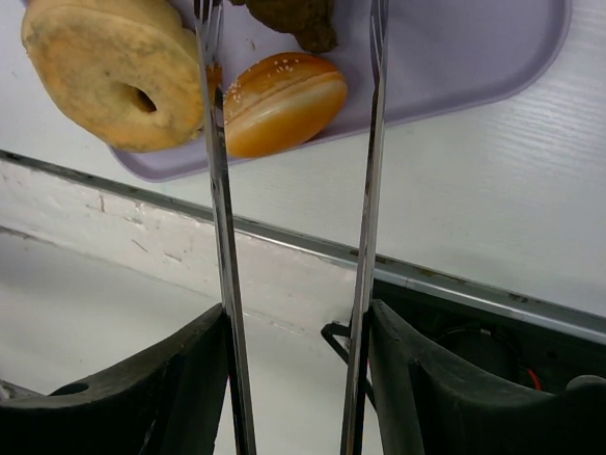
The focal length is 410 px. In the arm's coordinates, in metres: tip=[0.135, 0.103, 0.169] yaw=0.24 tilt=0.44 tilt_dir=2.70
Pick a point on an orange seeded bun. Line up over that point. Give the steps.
Orange seeded bun: at (281, 101)
Where the gripper would land: (382, 163)
Error right in the picture ≈ -0.044 m
Error up in the picture ≈ 0.047 m
Picture right, in the arm's axes = (cos(yaw), sin(yaw)) = (cos(0.24), sin(0.24)) = (0.971, 0.238)
Picture up, in the arm's axes = (-sin(yaw), cos(yaw)) = (-0.238, 0.971)
Move = error right * picture right + error up * picture up = -0.044 * (0.971, 0.238) + 0.047 * (-0.238, 0.971) = (-0.054, 0.035) m
Target = tip + move = (0.135, 0.103) + (-0.054, 0.035) = (0.081, 0.138) m
Length of the move = sqrt((-0.054)^2 + 0.035^2) = 0.064 m
Already lined up (within 0.02 m)? 0.064 >= 0.02, so no
